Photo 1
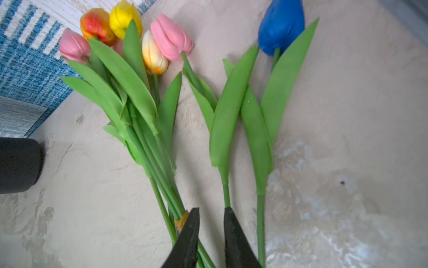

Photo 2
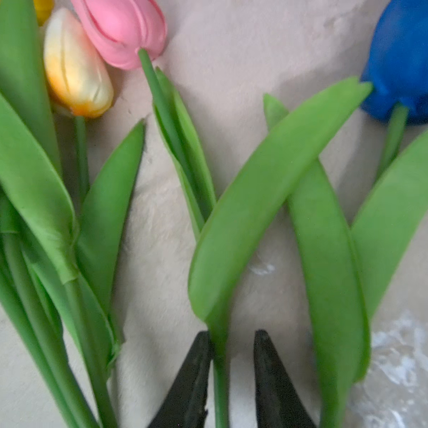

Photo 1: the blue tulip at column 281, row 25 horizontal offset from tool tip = right: 5.2cm
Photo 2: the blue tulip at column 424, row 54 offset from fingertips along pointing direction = 2.6cm
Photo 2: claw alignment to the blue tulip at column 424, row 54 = right: 6.1cm and up: 9.5cm
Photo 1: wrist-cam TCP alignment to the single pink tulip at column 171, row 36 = left: 3.9cm and up: 9.9cm
